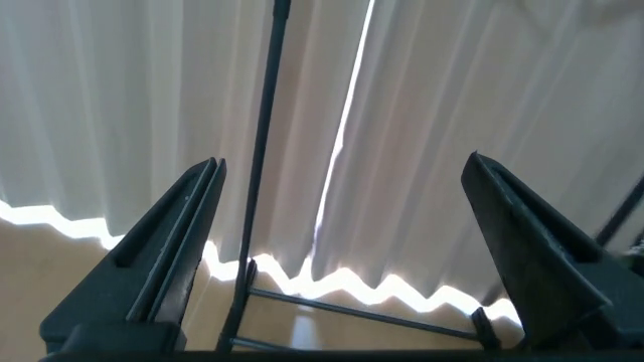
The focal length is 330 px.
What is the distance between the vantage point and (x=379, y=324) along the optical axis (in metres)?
0.958

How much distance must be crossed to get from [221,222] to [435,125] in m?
0.659

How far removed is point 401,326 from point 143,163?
887mm

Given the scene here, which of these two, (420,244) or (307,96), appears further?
(420,244)

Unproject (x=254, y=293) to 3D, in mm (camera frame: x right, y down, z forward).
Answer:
(-191, 333, 960)

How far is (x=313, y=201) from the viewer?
0.907 metres

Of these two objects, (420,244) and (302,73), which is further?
(420,244)

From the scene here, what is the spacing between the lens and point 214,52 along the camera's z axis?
2.477ft

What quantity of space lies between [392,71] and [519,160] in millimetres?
403

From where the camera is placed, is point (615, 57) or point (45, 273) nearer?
point (615, 57)

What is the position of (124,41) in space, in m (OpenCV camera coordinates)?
(-0.459, -0.324, 0.771)

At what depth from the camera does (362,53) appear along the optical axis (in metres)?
0.716

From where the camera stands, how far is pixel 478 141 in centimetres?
81.5

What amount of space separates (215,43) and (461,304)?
1048 mm

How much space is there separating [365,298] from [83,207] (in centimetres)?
92.2

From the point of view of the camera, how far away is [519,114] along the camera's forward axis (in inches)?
30.17

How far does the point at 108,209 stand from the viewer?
0.987 metres

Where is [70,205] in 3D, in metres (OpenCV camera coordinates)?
(-0.769, 0.083, 1.011)

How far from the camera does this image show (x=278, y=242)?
1.018 metres

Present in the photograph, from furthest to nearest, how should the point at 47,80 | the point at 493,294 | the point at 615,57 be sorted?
1. the point at 493,294
2. the point at 47,80
3. the point at 615,57

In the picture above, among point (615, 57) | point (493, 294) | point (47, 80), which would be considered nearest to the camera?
point (615, 57)

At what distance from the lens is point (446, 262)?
0.983 meters

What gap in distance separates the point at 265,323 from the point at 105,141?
2.145 feet
